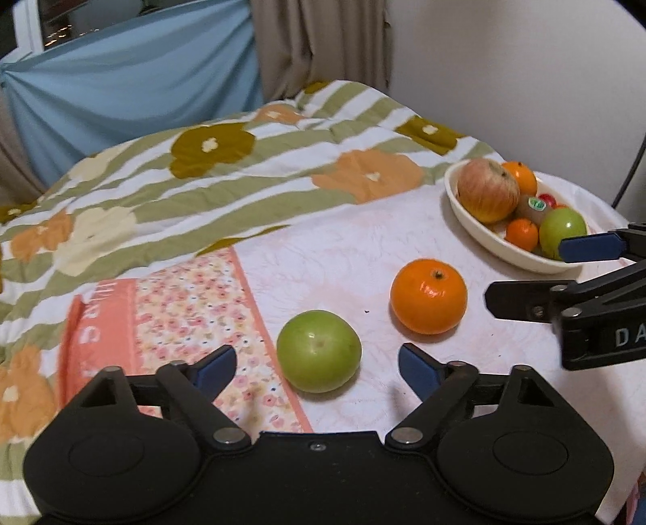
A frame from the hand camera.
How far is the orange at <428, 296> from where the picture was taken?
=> 193mm
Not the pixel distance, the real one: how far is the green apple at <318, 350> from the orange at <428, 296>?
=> 84mm
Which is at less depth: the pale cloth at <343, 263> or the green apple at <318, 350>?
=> The green apple
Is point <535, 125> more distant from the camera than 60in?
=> No
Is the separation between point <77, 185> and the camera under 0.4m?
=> No
